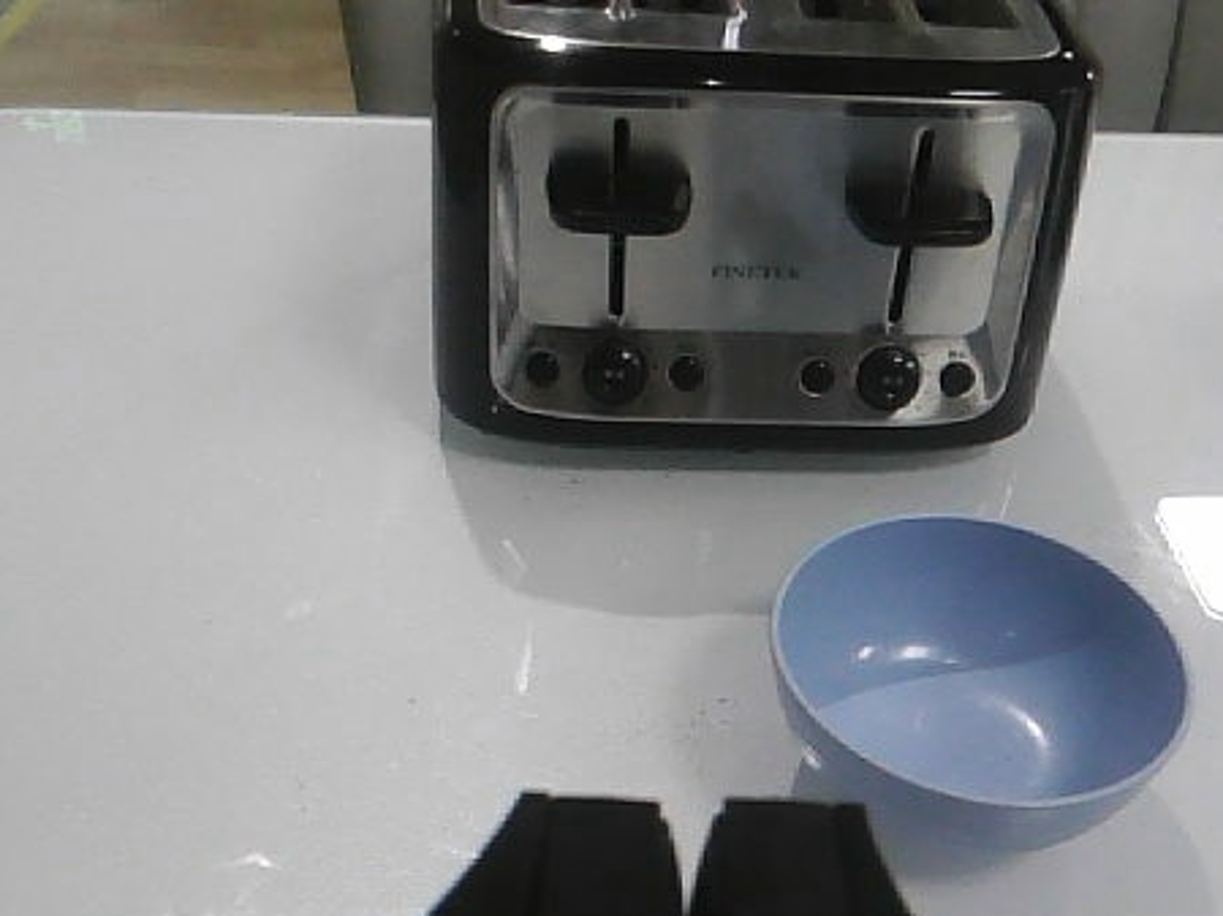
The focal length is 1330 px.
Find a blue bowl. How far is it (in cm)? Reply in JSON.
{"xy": [982, 686], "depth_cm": 48.5}
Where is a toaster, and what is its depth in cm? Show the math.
Location: (740, 224)
Edge pixels: (436, 224), (1069, 224)
Span in the image = 1069 - 436 = 633 px
Actual span: about 25.3 cm
Depth = focal length * actual span / span in the image = 1330 * 25.3 / 633 = 53.2 cm
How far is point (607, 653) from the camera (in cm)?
49.8
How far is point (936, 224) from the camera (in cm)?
51.4
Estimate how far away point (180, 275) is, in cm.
68.8
